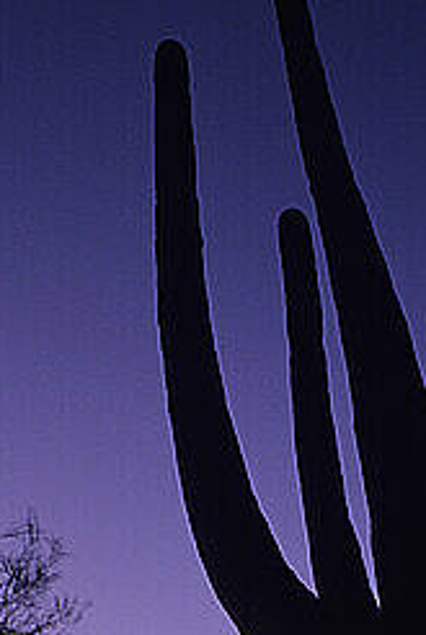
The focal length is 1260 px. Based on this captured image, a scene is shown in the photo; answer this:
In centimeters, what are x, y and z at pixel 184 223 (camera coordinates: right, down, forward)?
(-11, -38, 528)

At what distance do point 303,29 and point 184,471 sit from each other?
200 centimetres

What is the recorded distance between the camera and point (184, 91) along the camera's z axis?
18.5ft

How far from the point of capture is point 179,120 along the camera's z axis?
5551 mm

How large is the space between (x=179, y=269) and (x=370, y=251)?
2.53 ft

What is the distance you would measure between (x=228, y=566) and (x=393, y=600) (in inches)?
24.3

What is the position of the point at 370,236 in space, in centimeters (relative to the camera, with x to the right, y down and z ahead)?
(63, -32, 509)

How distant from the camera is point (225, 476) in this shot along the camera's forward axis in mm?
4752

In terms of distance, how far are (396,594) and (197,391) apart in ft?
3.67

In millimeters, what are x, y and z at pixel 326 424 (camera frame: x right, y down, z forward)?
(475, 446, 5258)

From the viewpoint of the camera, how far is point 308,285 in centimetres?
578

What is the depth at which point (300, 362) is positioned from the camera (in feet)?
17.8

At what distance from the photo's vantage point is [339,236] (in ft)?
16.5

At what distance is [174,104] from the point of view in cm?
560

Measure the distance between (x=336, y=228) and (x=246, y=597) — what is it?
1506 mm

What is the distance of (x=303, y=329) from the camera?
5557mm

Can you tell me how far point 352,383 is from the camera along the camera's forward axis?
479cm

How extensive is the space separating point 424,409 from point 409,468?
0.28m
